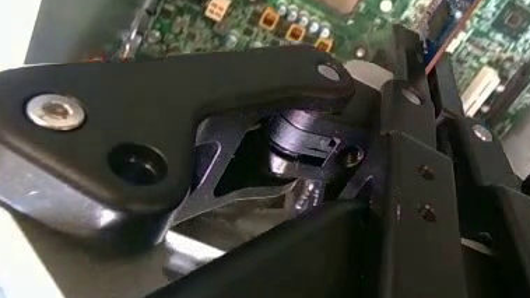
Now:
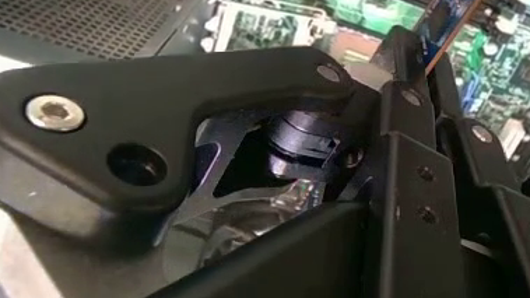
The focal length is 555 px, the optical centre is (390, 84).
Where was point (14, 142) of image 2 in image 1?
on the gripper
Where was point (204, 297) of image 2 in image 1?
on the gripper
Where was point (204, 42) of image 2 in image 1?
out of view
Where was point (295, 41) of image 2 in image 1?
out of view
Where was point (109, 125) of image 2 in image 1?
on the gripper
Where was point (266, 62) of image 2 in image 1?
on the gripper
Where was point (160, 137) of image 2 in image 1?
on the gripper
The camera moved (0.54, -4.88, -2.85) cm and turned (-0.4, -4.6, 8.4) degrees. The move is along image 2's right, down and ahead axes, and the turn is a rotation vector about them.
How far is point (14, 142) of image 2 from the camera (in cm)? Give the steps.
Match in image 1: it moves with the camera, so can't triangulate
Estimated depth ≈ 6.3 cm
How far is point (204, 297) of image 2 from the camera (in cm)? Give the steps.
Match in image 1: it moves with the camera, so can't triangulate
Estimated depth ≈ 6.1 cm
